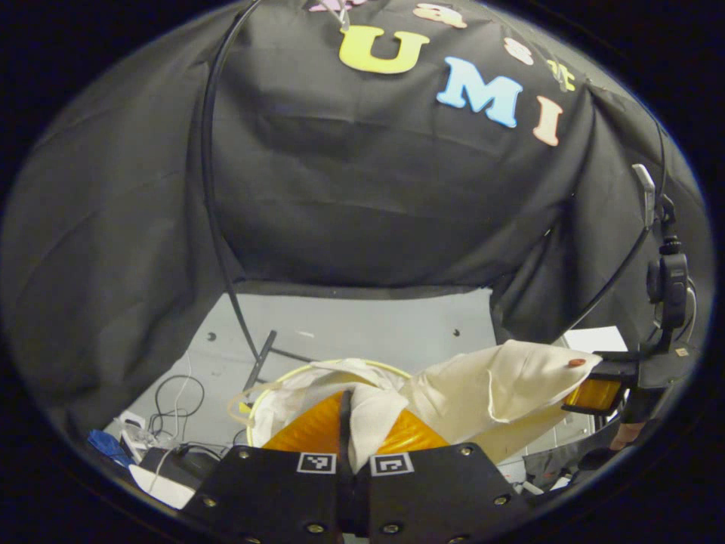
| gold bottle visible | No. |
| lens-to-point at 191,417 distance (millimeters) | 582 |
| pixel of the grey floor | 354,328 |
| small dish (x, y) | Not in view. |
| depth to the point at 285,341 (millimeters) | 969 |
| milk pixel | No milk in view. |
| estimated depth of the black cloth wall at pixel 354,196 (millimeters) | 899 |
